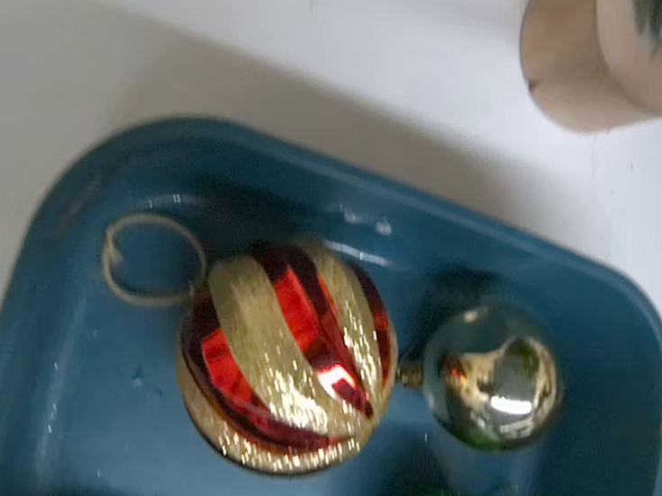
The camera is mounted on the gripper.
**Planning a pinch grasp on the red-and-gold striped ornament located at 284,372: how wide is it?**
About 6.8 cm.

**how far away is the red-and-gold striped ornament located at 284,372 from the camera in this shot**
About 17.8 cm.

